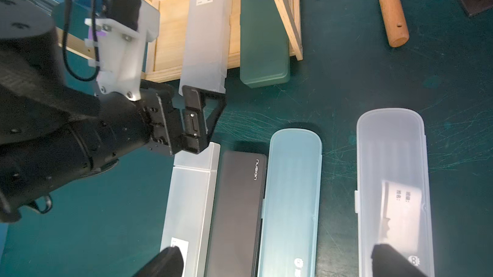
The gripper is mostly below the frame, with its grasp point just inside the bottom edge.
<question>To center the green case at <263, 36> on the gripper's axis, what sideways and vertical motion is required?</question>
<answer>Left 1.5 cm; up 8.8 cm.</answer>
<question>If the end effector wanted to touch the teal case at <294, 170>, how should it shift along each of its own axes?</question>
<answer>Right 2.8 cm; down 6.7 cm; forward 17.7 cm.</answer>
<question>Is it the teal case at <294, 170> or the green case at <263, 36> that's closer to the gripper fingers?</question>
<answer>The teal case.</answer>
